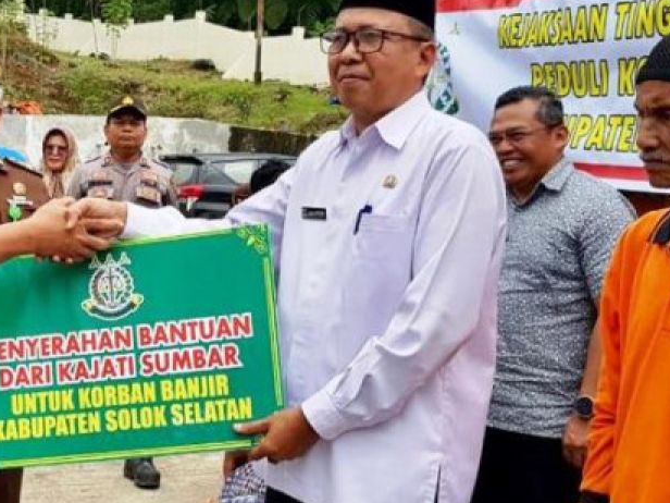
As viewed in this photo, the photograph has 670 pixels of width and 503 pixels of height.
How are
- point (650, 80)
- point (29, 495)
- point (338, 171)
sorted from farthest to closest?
1. point (29, 495)
2. point (338, 171)
3. point (650, 80)

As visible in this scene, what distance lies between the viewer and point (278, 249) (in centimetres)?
270

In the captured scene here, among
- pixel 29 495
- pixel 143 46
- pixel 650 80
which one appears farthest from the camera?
pixel 143 46

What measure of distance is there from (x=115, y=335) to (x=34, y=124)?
16.5 m

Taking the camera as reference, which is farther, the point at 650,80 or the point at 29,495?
the point at 29,495

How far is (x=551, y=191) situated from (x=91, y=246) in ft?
6.06

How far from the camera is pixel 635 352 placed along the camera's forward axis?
7.05 ft

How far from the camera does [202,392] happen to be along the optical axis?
2.34m

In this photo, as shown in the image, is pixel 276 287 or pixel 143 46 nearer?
pixel 276 287

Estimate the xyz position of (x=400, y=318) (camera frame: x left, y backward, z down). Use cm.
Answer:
(-14, -218, 14)

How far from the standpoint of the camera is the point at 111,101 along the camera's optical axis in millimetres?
24165

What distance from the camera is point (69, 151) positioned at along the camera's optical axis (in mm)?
7817

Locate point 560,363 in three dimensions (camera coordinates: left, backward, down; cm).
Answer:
(-78, -356, 39)

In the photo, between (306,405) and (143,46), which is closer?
(306,405)

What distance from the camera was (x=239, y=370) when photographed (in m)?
2.34

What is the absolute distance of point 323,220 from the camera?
7.91 ft

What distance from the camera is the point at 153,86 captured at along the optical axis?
2770 centimetres

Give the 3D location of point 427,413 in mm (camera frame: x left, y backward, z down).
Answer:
(-205, -2243, 359)

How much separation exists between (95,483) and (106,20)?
29045 millimetres

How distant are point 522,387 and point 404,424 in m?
1.44

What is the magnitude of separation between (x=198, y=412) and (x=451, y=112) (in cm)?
311

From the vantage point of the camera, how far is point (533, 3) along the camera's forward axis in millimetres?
4660

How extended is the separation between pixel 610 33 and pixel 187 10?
124 feet
